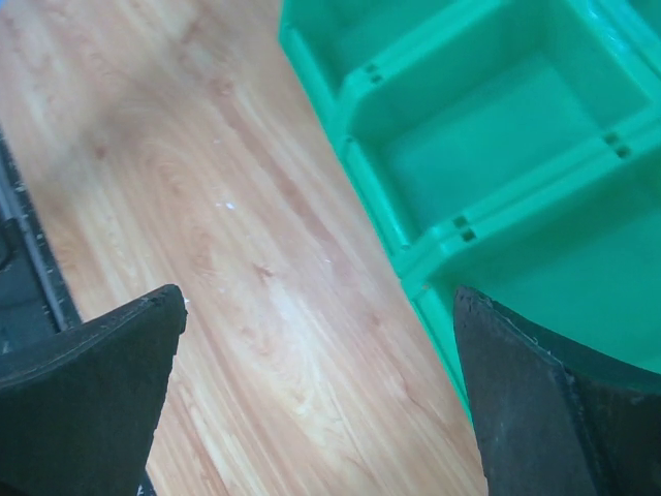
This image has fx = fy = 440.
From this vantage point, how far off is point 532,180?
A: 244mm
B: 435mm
A
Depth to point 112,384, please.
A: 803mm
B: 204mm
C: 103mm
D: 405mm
C
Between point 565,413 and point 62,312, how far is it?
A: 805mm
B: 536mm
B
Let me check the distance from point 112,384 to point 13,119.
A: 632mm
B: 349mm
A
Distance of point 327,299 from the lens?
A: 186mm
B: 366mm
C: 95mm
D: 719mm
B
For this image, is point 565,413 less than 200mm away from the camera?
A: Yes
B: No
A
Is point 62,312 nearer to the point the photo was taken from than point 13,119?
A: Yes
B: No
A
